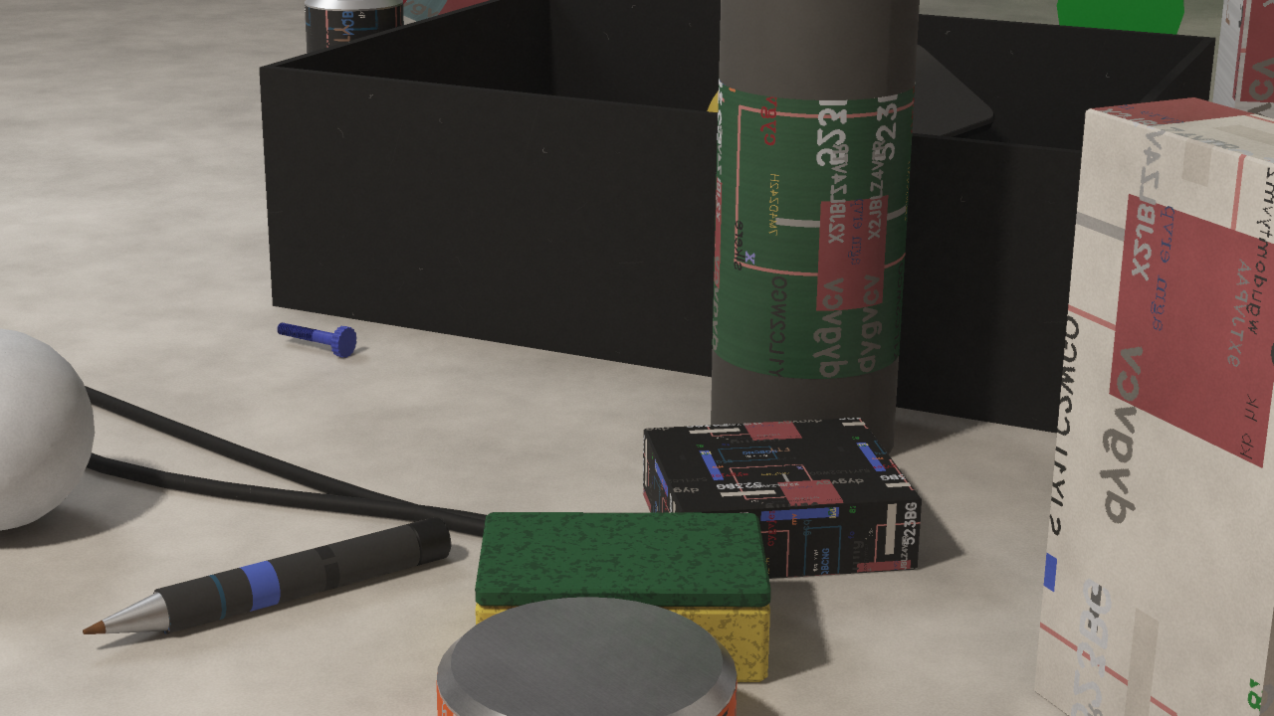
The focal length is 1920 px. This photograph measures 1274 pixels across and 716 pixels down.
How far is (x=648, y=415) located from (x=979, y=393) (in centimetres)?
14.1

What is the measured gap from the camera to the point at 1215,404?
0.507 m

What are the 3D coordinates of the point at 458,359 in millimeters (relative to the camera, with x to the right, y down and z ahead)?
(-82, 1, 885)

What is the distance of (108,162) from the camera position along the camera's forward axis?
1.235m

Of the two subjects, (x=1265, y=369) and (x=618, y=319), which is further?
(x=618, y=319)

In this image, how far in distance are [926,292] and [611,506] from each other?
17.6cm

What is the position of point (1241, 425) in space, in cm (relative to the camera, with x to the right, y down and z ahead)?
(15.7, 1.7, 49.9)

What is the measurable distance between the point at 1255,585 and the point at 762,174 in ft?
0.932

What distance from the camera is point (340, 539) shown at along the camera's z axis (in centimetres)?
70.0

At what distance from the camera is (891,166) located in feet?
2.402

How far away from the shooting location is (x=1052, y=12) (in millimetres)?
1836

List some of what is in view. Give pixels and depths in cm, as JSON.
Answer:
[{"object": "box", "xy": [792, 490], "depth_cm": 67.5}, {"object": "marker", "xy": [281, 579], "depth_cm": 64.3}]

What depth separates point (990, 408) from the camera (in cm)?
81.5

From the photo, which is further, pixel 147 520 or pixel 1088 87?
pixel 1088 87

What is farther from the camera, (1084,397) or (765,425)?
(765,425)

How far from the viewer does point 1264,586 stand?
500 mm

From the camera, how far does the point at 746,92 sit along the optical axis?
0.724 meters

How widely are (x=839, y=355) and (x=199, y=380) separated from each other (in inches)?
11.61
